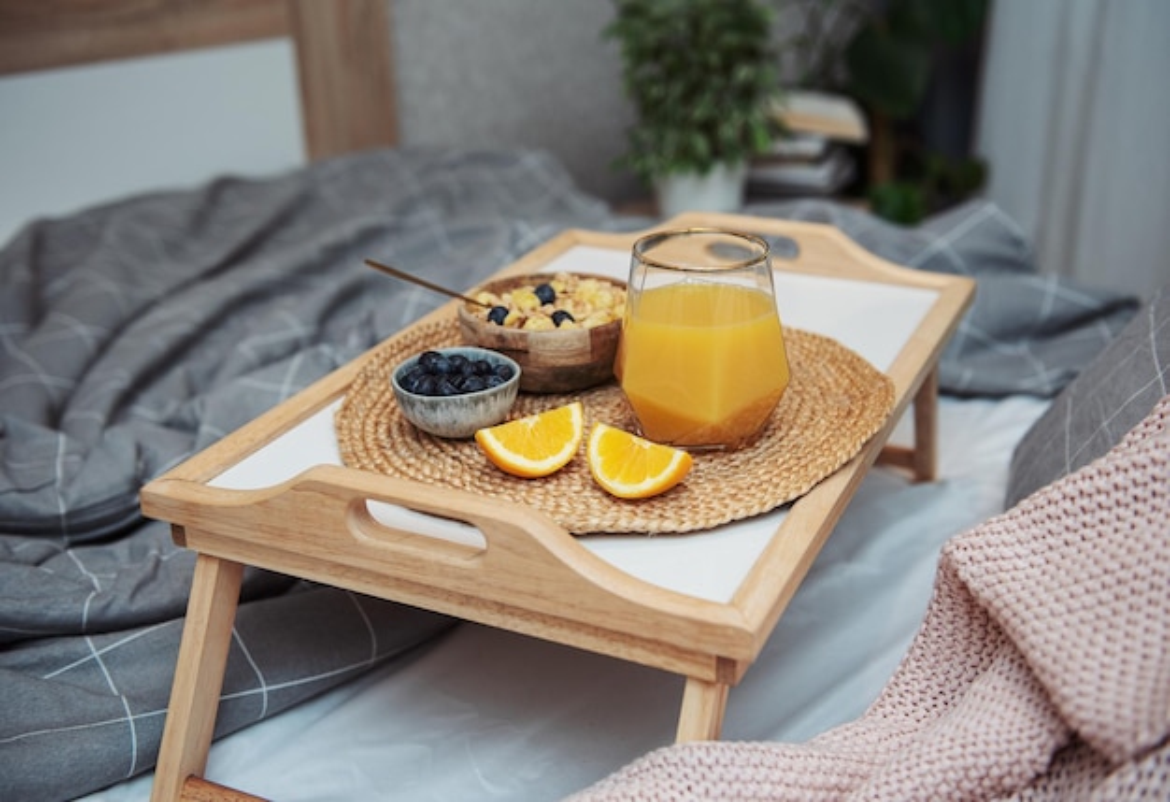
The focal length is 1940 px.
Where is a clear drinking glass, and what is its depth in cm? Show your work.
Pixel: (701, 339)
Edges: (698, 229), (705, 447)
Size in the image = √((705 − 698)² + (447 − 229)²) = 218 px
Physical size ≈ 12.7 cm
Distance from the camera = focal length × physical size ÷ size in the image = 1940 × 12.7 ÷ 218 = 113.0 cm
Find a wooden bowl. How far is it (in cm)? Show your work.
Pixel: (546, 346)
Edges: (458, 313), (612, 365)
Size in the image = √((612 − 458)² + (365 − 313)²) = 163 px
Physical size ≈ 10.2 cm
Distance from the camera = focal length × physical size ÷ size in the image = 1940 × 10.2 ÷ 163 = 121.4 cm
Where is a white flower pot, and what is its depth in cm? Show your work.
Pixel: (701, 191)
Edges: (658, 199), (742, 184)
Size in the image = √((742 − 658)² + (199 − 184)²) = 85 px
Physical size ≈ 10.4 cm
Distance from the camera = focal length × physical size ÷ size in the image = 1940 × 10.4 ÷ 85 = 237.4 cm
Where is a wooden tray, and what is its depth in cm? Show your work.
Pixel: (524, 535)
Edges: (193, 591), (933, 429)
Size in the image = √((933 − 193)² + (591 − 429)²) = 758 px
Physical size ≈ 41.3 cm
Distance from the camera = focal length × physical size ÷ size in the image = 1940 × 41.3 ÷ 758 = 105.7 cm
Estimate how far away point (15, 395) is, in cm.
153.2
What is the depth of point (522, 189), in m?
2.12
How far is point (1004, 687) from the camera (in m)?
1.03
